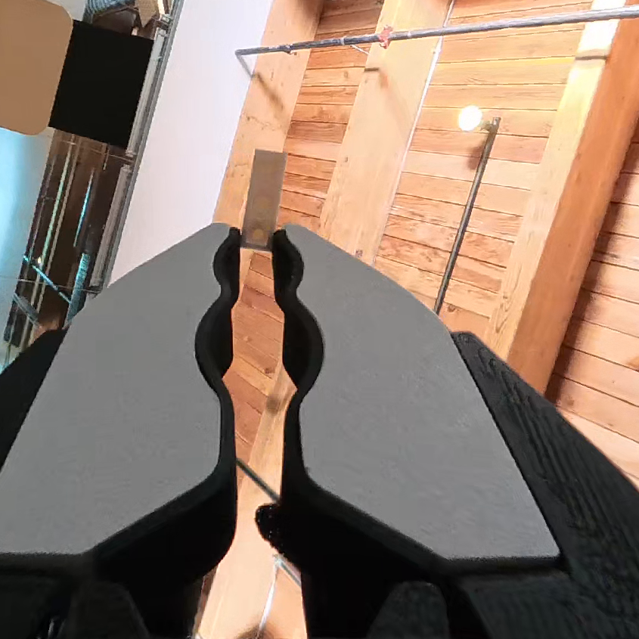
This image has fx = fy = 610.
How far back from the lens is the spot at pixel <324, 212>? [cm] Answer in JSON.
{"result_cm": 346.8}
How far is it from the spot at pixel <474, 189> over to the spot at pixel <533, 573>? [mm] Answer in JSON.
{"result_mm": 3194}
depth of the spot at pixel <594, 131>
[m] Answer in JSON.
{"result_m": 2.479}
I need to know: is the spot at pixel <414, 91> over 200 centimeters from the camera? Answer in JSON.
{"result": true}
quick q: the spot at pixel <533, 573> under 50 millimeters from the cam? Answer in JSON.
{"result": false}
